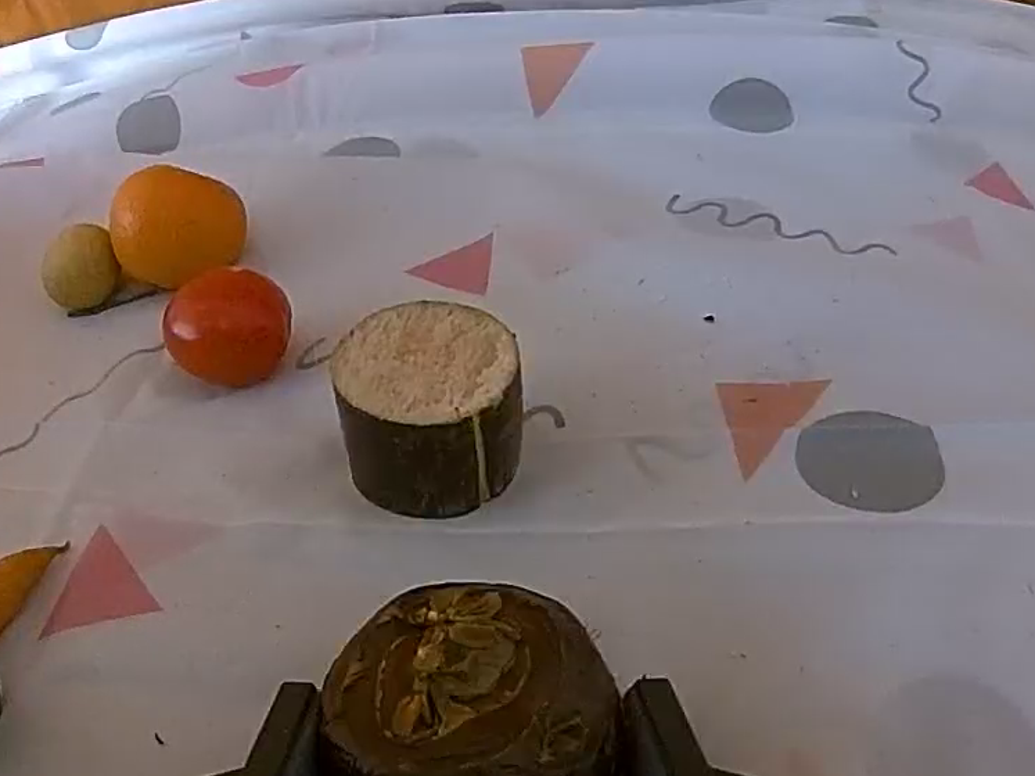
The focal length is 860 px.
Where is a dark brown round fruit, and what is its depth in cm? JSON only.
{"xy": [471, 735], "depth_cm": 10.0}
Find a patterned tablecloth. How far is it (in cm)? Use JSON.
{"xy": [974, 284], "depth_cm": 19.2}
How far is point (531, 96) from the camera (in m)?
0.277
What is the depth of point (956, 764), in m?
0.106
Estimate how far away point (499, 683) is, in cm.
10.5
